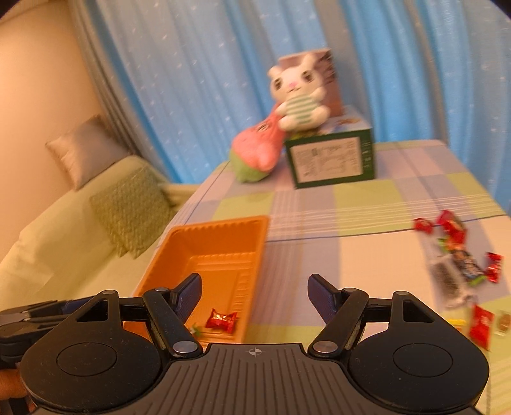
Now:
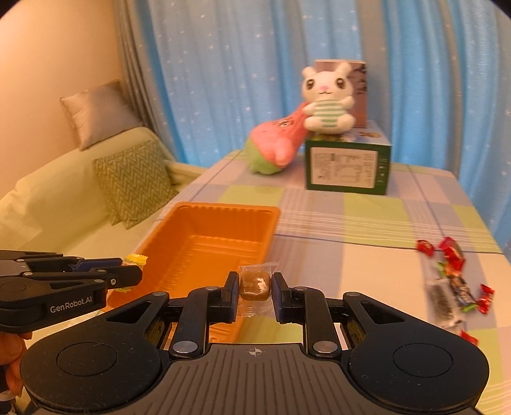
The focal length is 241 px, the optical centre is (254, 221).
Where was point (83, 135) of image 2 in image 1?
[75, 176]
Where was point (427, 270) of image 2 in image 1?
[428, 248]
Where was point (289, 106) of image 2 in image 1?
[267, 108]
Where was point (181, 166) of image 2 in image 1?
[176, 187]
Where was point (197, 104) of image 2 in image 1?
[178, 123]
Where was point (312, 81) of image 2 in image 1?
[279, 81]
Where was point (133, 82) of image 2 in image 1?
[113, 114]
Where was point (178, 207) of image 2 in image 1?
[172, 232]
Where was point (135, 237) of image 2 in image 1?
[143, 265]
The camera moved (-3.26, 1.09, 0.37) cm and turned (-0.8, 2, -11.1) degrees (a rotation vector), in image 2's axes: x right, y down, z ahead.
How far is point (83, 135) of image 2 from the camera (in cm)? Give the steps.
Same point in image 1: (75, 176)
Lens distortion: too large to triangulate
Estimated depth ≈ 105.2 cm
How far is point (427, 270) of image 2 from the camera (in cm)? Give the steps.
Same point in image 1: (428, 248)
Lens distortion: too large to triangulate
Estimated depth ≈ 33.0 cm
